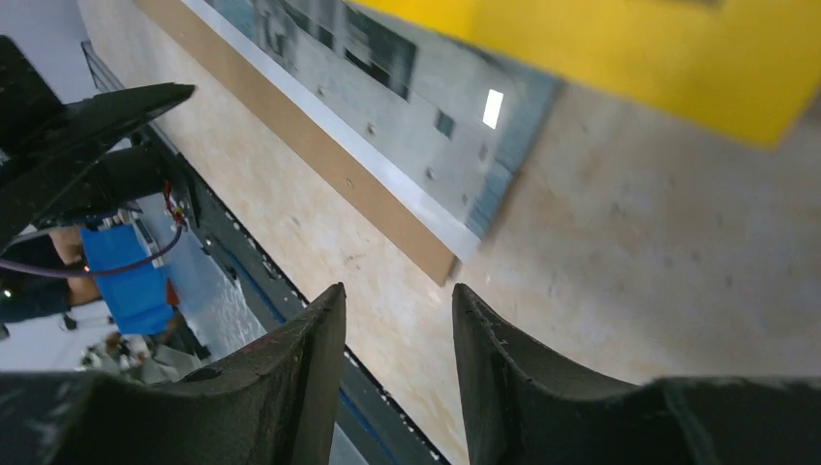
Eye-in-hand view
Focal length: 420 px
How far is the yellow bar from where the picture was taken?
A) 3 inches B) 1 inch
A
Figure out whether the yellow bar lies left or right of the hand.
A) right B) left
A
